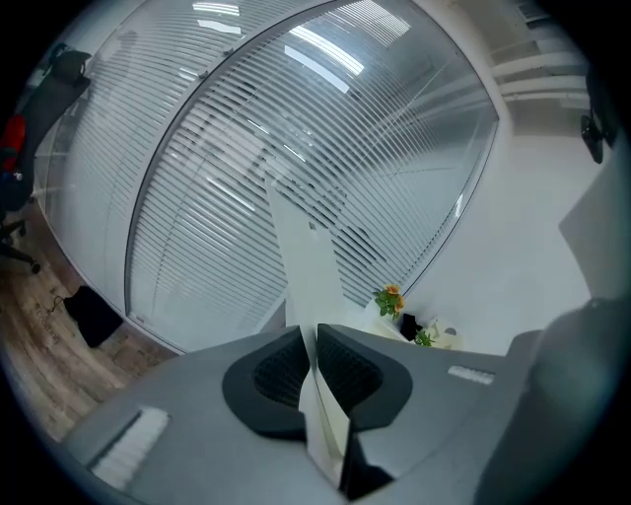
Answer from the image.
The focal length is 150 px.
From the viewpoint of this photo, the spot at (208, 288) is 17.2 inches away.
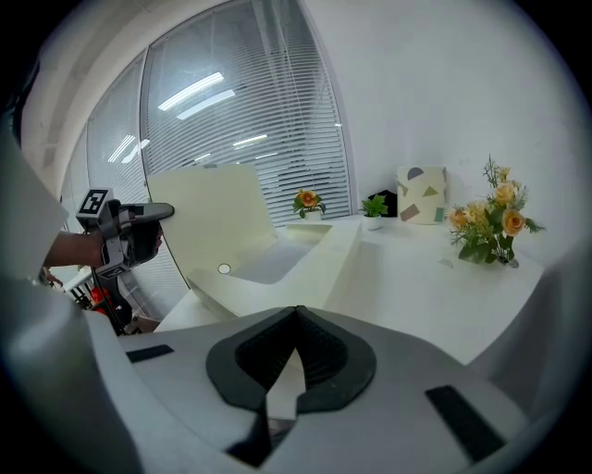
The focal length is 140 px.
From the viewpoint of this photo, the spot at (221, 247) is 11.6 inches away.
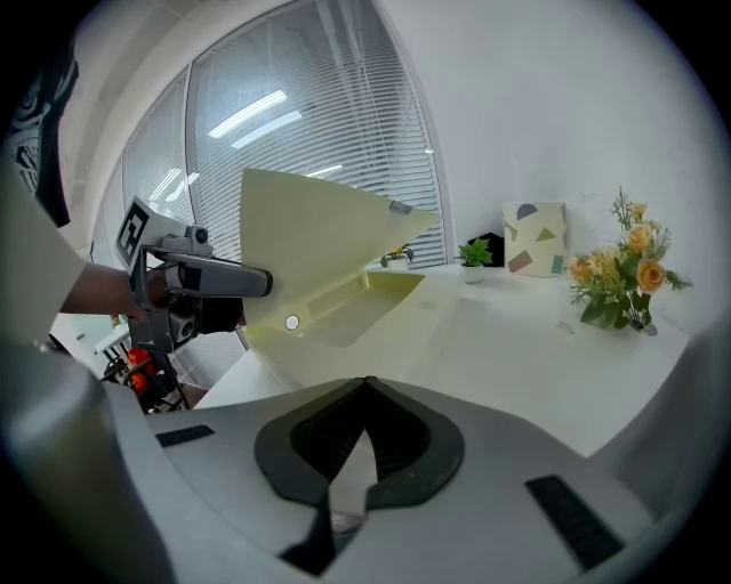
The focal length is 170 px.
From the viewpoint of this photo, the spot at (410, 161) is 20.5 inches away.
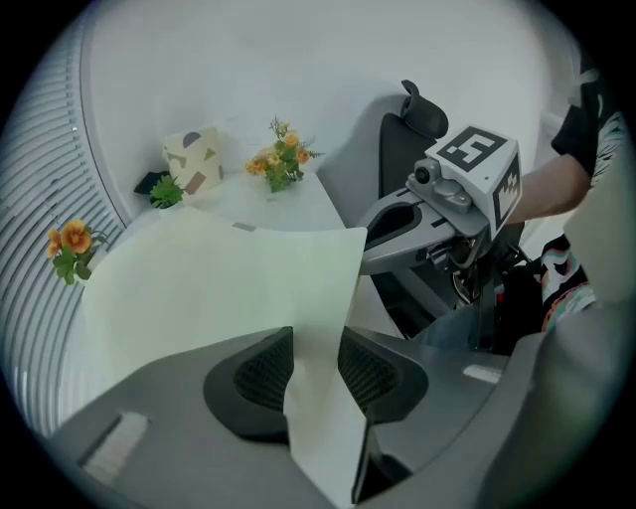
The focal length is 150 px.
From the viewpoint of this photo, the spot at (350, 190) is 26.1 inches away.
